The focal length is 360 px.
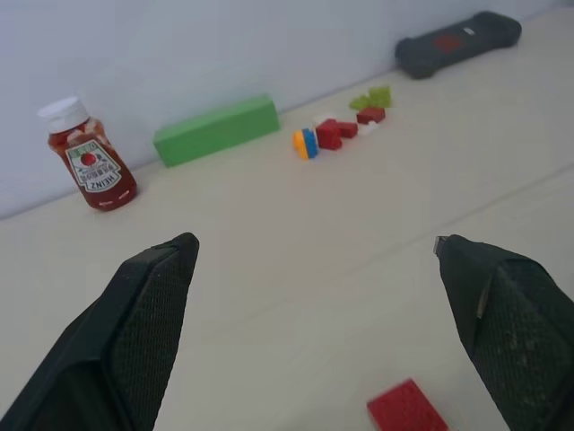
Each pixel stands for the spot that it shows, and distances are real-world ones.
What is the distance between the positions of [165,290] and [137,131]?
582mm

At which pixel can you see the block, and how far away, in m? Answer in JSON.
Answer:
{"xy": [405, 409], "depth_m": 0.190}

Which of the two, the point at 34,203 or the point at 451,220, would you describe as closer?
the point at 451,220

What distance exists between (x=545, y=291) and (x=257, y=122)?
0.545 m

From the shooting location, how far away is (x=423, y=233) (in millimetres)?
323

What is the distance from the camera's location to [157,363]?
7.3 centimetres

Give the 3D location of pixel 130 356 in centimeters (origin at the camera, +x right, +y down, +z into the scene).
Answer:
(-2.8, 2.5, 6.2)

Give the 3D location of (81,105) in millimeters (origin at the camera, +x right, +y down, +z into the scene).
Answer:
(-283, -152, 479)

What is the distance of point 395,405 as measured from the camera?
193mm

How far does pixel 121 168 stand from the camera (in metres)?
0.524

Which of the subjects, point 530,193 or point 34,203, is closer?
point 530,193

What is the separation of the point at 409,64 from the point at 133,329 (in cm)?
63.1

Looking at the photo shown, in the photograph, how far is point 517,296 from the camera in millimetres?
66

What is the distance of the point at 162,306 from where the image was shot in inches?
3.00

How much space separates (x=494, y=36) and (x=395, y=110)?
239mm

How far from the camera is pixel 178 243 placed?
93 mm

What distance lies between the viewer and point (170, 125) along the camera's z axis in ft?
1.968

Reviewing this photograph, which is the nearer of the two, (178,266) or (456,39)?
(178,266)
